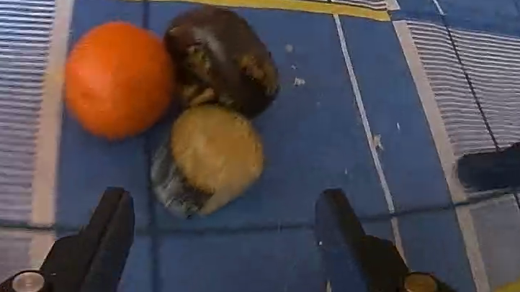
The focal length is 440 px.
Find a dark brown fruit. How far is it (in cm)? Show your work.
Location: (223, 60)
Edge pixels: (207, 5), (235, 112)
Apparent size = sqrt((235 - 207)**2 + (112 - 5)**2) = 111 px
True size ~ 3.8 cm
Depth = focal length * true size / apparent size = 440 * 3.8 / 111 = 15.1 cm
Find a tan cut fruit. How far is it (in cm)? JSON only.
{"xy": [209, 169], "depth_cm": 13.7}
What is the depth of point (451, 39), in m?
0.235
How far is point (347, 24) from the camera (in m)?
0.221
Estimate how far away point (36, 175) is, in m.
0.144
